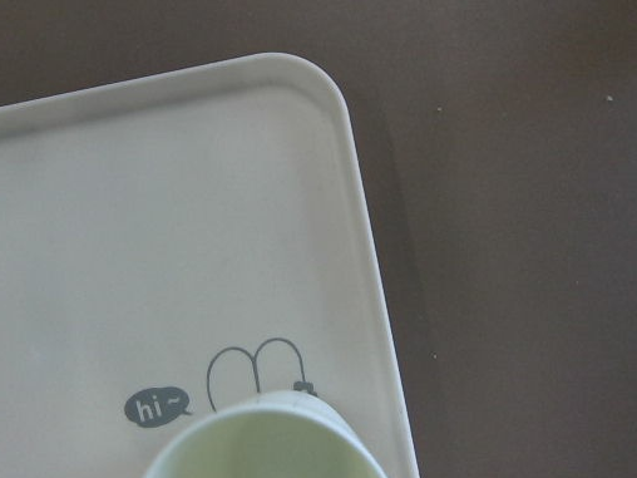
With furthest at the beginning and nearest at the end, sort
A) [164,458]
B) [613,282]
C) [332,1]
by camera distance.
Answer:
[332,1] → [613,282] → [164,458]

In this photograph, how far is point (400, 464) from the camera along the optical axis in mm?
242

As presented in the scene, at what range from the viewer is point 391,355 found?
0.807 ft

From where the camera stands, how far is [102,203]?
26.2 cm

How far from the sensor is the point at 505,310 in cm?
24.5

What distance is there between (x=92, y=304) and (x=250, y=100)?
115mm

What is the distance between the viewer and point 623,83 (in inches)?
9.85

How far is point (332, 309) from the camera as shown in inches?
9.83

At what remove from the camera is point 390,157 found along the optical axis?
255mm

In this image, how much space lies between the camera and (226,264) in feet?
0.836

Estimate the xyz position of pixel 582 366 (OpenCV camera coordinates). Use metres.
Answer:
(0.108, 0.052, 0.241)

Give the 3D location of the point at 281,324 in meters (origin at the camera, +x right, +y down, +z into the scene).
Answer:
(-0.016, 0.037, 0.251)

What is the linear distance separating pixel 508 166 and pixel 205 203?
0.439ft

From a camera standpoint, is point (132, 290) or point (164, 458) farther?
point (132, 290)

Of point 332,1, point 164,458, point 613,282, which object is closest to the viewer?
point 164,458

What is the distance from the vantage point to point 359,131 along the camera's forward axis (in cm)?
25.7

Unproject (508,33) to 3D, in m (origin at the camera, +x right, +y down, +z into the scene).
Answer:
(0.084, -0.091, 0.256)

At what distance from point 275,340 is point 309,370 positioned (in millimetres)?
19

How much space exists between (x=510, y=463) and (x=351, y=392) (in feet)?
0.229

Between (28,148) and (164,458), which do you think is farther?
(28,148)

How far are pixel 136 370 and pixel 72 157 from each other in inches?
4.00

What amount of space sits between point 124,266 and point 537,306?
0.179m
